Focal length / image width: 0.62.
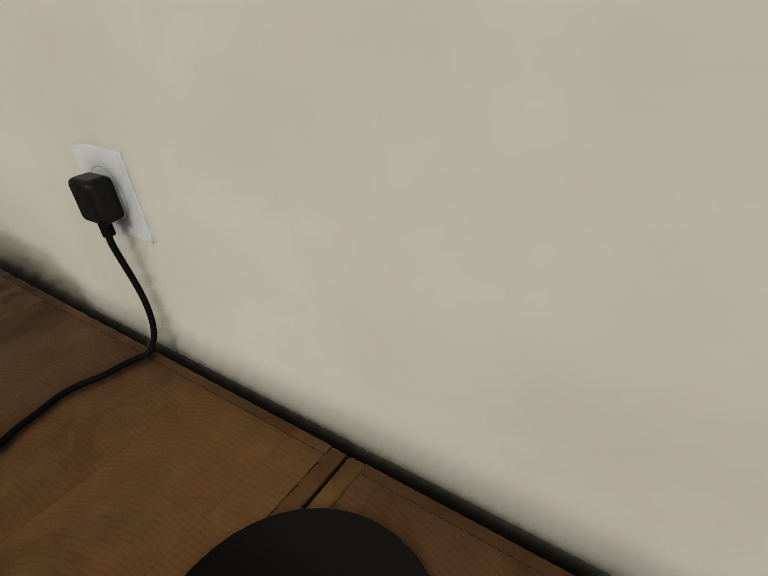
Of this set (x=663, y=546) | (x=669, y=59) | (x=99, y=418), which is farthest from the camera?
(x=99, y=418)

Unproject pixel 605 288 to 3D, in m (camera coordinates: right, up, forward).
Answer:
(0.095, 0.000, 0.208)

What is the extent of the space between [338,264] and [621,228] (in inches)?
6.45

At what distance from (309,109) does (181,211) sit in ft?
0.572

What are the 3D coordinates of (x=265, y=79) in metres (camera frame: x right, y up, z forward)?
(-0.064, 0.113, 0.261)

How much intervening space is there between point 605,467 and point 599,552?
0.074 metres

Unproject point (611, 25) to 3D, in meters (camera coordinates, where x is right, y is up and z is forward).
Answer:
(0.076, 0.088, 0.162)

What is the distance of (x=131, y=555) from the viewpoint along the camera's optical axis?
320mm

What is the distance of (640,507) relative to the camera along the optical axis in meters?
0.255

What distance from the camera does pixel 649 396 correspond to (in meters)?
0.221

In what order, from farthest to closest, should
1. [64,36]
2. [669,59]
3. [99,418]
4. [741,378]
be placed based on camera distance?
1. [99,418]
2. [64,36]
3. [741,378]
4. [669,59]

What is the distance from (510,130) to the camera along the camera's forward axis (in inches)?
7.80

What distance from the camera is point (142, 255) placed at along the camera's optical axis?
45.5cm

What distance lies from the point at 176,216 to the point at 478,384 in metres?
0.268

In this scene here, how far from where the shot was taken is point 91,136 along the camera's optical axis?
40.1 cm

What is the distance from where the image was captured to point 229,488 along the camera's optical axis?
35.7cm

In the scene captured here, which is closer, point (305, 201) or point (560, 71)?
point (560, 71)

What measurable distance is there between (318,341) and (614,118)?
0.245 m

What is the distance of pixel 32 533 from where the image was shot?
1.114ft

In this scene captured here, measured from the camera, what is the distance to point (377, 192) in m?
0.254

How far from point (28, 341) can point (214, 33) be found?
18.13 inches

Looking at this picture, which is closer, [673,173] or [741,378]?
[673,173]

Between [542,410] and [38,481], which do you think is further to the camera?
[38,481]
